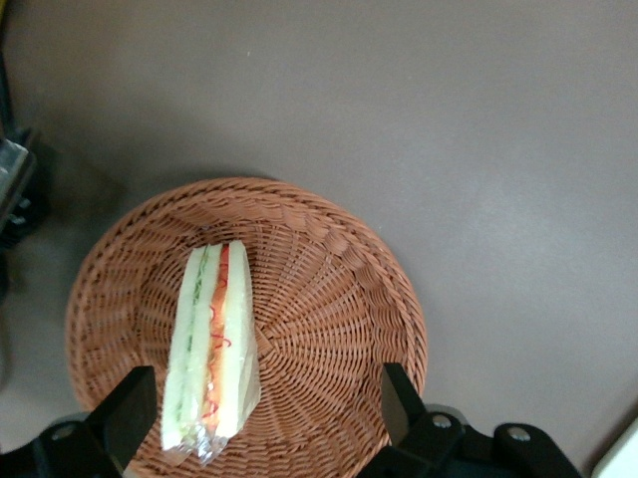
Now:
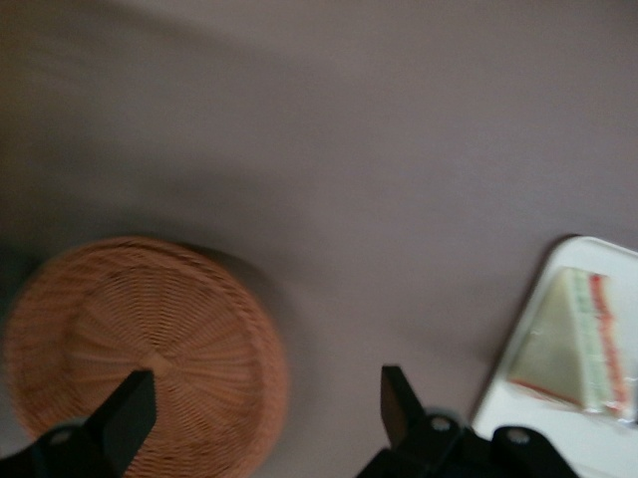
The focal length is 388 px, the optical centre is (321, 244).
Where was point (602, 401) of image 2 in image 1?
out of view
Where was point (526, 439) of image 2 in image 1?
on the gripper
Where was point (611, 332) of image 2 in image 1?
out of view
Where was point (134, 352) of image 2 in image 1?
hidden
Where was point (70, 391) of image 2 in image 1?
[134, 356]
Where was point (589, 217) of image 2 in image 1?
out of view
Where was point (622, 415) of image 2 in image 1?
out of view
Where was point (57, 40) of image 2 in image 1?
out of view
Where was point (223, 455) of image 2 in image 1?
[310, 461]
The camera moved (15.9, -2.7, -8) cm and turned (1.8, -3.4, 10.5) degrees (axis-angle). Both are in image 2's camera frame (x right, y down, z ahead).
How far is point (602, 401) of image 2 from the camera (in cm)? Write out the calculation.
Match in image 1: out of view, so can't triangulate
Estimated depth ≈ 41.4 cm
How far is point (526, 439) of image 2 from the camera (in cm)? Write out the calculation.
Match in image 1: it moves with the camera, so can't triangulate
Estimated depth ≈ 9.6 cm
